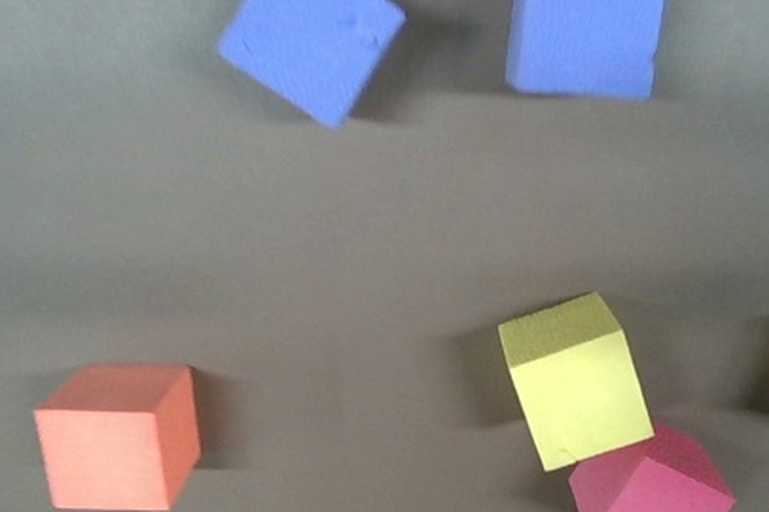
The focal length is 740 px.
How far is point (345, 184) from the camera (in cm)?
39.6
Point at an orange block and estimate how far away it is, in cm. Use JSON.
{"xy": [118, 429], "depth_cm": 37.7}
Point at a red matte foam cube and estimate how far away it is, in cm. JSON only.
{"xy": [658, 492], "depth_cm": 39.1}
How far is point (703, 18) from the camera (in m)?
0.371
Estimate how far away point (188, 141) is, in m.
0.388
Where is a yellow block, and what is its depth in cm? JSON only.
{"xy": [565, 353], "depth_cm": 36.5}
